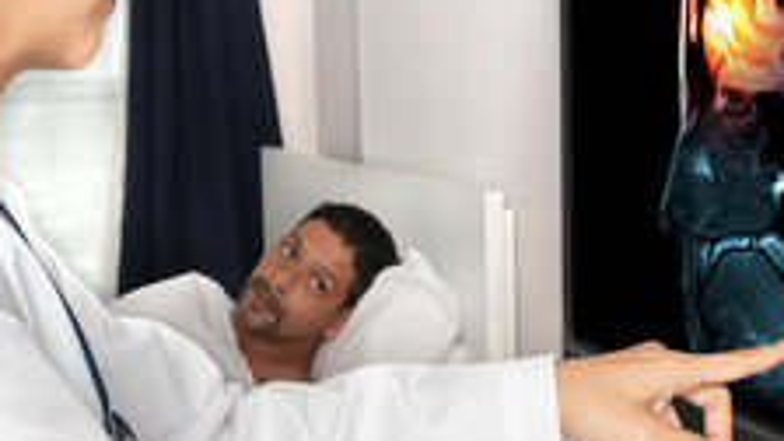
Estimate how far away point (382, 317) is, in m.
1.867
